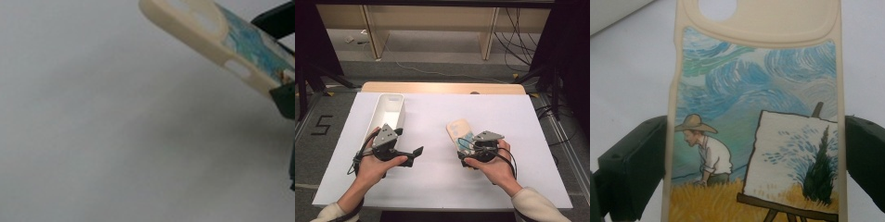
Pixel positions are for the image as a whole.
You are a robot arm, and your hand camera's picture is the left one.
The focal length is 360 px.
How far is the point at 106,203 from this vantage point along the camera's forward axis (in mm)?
242

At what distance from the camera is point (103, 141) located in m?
0.281

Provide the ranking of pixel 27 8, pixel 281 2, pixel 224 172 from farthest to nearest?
pixel 281 2 > pixel 27 8 > pixel 224 172

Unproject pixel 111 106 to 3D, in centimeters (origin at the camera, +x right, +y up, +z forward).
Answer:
(-3.2, 0.4, 31.0)

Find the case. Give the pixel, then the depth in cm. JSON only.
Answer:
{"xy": [207, 25], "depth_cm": 21.9}

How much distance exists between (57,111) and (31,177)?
2.68 inches

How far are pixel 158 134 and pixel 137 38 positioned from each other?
0.143 metres

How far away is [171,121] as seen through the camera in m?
0.309

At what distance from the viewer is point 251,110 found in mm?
337

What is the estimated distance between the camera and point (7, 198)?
22.9cm

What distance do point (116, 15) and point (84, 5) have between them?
46 millimetres

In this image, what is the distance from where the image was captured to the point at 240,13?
46.4 cm

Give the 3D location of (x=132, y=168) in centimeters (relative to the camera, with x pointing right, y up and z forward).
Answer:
(-1.2, -4.2, 26.6)

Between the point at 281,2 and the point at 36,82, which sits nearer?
the point at 36,82

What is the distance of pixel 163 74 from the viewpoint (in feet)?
1.170

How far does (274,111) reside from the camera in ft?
1.112

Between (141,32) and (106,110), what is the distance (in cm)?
13.9

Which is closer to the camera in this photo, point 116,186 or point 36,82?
point 116,186
